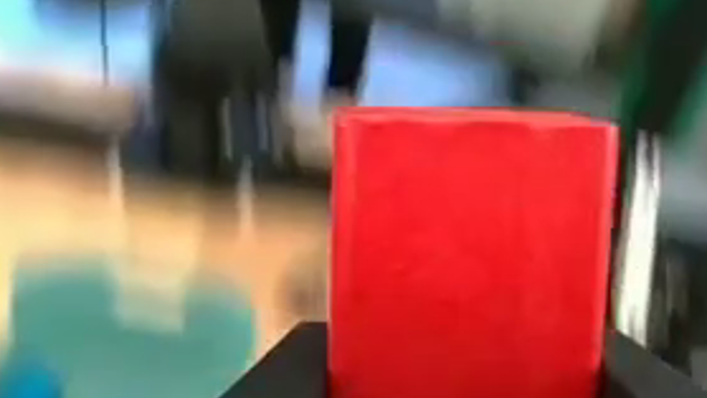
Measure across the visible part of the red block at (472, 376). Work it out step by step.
Physical size ≈ 2.9 cm
Edges: (329, 372), (595, 381)
Size in pixels = √((595 − 329)² + (381 − 372)²) = 266 px
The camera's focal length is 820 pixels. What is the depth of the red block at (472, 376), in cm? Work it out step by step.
Distance from the camera = focal length × physical size ÷ size in pixels = 820 × 2.9 ÷ 266 = 8.9 cm
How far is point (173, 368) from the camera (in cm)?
50.0
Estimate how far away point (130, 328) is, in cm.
49.2
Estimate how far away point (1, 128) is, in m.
0.691
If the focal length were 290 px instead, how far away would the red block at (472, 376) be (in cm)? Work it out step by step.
Distance from the camera = focal length × physical size ÷ size in pixels = 290 × 2.9 ÷ 266 = 3.2 cm
